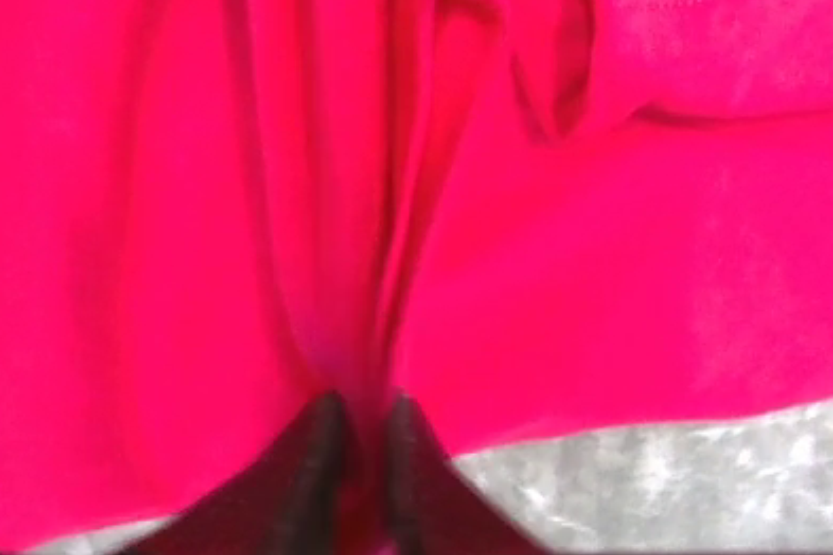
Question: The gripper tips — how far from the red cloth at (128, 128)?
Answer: 0.083 m

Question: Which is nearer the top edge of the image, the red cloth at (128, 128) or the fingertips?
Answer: the red cloth at (128, 128)

